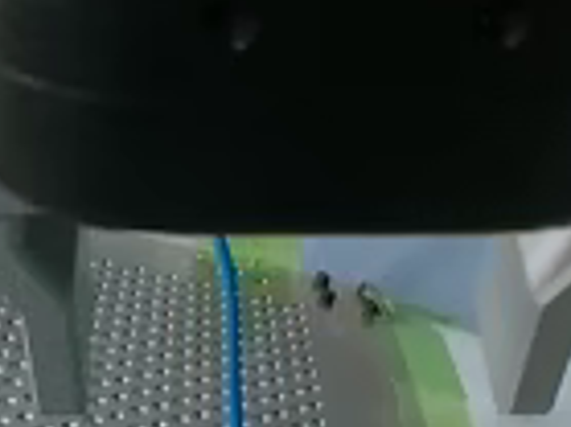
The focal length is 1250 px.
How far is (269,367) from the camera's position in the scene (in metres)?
0.664

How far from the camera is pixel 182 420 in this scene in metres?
0.577

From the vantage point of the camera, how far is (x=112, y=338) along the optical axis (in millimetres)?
646

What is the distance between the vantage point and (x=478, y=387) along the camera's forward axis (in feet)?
2.348

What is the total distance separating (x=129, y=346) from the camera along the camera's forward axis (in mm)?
641

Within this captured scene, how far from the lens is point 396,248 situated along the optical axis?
1.046 m

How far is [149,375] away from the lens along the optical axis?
0.613 m

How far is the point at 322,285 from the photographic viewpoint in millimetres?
813
